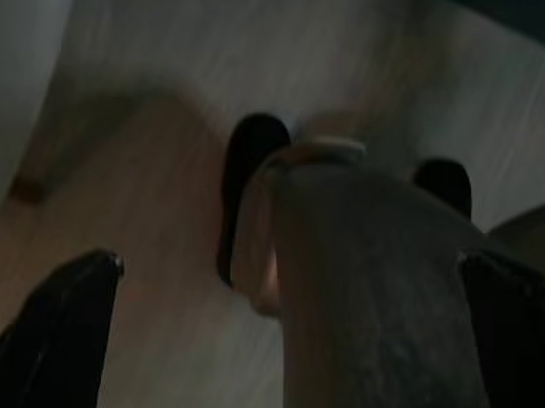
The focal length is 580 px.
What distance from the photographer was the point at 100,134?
605mm

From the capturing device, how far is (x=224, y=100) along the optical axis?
62.5 centimetres

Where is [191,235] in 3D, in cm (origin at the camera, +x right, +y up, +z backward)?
(-9.0, -3.5, -63.7)

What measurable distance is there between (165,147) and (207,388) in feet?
0.92

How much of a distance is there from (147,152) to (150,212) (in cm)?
6.5

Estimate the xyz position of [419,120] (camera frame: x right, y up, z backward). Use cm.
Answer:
(16.5, 9.5, -66.5)

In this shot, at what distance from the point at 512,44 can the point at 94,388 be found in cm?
68.4

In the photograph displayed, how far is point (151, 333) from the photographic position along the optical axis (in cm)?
64.2

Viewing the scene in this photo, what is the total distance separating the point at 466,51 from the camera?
664 mm

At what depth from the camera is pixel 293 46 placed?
0.63 metres

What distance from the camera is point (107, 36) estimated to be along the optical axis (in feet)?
1.95

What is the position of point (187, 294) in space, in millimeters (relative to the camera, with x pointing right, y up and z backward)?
(-96, -102, -646)

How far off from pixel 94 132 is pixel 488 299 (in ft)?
1.83

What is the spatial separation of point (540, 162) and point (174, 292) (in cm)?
45.4

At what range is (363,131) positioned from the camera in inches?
25.80

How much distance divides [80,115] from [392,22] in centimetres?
35.2

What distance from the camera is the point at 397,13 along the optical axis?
25.39 inches

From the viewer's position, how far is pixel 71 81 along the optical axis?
1.944 feet
